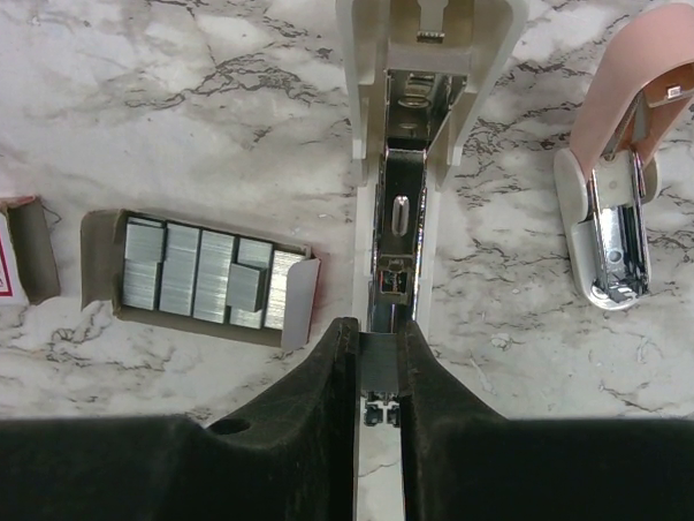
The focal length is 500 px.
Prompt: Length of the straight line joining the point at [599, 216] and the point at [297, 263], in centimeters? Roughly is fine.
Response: They're about 10 centimeters apart.

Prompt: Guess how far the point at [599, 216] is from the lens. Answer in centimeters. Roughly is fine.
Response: Around 16 centimeters.

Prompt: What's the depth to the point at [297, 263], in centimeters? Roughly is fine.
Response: That's 17 centimeters.

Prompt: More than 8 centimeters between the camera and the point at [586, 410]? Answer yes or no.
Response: yes

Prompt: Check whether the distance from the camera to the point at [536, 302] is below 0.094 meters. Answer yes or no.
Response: no

